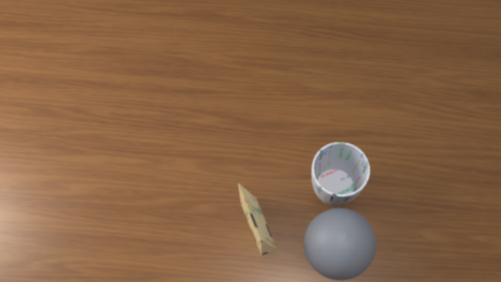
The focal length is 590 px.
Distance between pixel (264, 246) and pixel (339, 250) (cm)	7.3 cm
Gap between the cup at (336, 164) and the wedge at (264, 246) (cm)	5.7 cm
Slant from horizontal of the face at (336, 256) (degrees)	35 degrees
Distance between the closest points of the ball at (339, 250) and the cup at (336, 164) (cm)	0.7 cm
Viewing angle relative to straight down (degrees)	23 degrees
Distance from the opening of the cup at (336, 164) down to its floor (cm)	5.2 cm
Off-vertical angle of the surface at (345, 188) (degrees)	90 degrees
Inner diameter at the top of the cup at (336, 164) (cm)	5.1 cm
